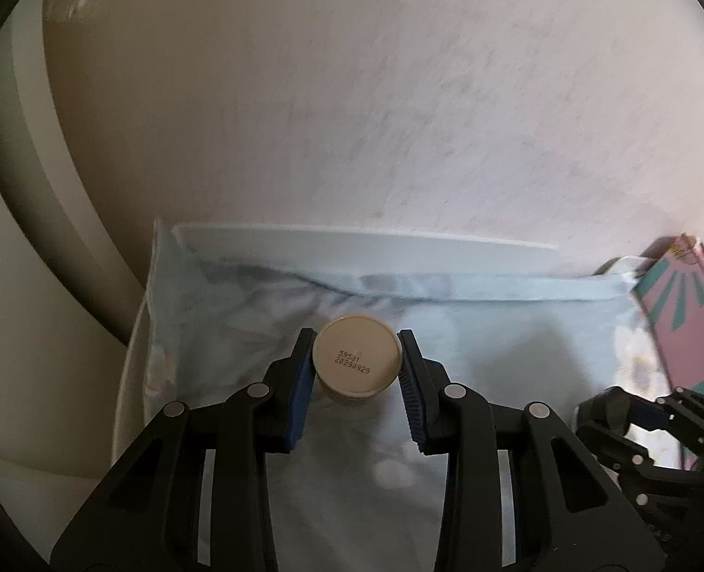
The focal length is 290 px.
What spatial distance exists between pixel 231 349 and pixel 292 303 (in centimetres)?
5.2

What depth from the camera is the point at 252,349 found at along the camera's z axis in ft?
0.572

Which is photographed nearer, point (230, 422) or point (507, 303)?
point (230, 422)

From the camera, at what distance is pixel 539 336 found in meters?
0.208

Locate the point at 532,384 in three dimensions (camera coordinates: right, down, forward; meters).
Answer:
(0.143, 0.080, 0.185)

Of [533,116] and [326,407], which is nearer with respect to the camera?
[533,116]

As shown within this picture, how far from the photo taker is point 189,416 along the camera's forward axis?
2.66 inches

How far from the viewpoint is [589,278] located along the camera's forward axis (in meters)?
0.206

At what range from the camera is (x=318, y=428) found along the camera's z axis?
0.159 metres

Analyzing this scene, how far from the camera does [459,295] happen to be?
197 millimetres

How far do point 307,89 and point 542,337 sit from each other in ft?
0.821

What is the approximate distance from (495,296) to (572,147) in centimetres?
12.8

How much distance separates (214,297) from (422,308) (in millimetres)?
147

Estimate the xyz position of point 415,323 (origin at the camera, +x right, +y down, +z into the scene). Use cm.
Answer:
(4.4, 2.6, 19.5)

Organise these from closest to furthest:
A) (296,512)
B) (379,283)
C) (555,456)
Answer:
(555,456)
(296,512)
(379,283)

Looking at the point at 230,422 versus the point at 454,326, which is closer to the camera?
the point at 230,422

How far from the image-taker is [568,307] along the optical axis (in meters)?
0.225

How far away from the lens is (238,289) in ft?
0.607

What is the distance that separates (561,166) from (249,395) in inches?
6.85

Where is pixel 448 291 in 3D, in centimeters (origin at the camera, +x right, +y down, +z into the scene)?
(6.8, 0.4, 19.4)

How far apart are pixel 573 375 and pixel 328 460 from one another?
222 mm

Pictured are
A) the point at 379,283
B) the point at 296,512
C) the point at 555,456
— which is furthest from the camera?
the point at 379,283

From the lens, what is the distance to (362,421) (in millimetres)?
163
